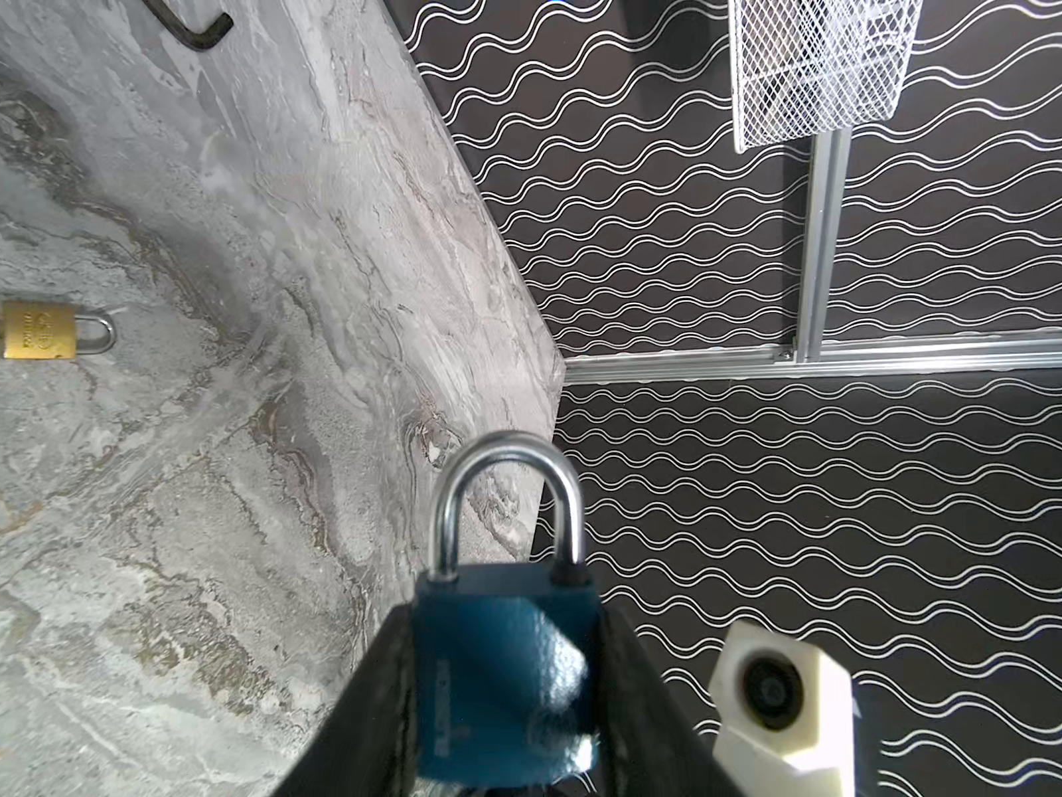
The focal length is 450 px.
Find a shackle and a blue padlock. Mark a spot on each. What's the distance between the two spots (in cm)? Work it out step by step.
Shackle: at (501, 446), depth: about 9.0 cm
Blue padlock: at (505, 621), depth: about 8.3 cm
Offset across the image: about 2.9 cm
Depth offset = 9.0 - 8.3 = 0.7 cm
Total distance = sqrt(offset across the image^2 + depth offset^2) = sqrt(2.9^2 + 0.7^2) = 3.0 cm
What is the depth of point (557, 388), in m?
0.81
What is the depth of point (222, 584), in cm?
28.6
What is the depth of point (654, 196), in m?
0.58
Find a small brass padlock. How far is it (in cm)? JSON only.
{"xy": [36, 325], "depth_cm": 20.7}
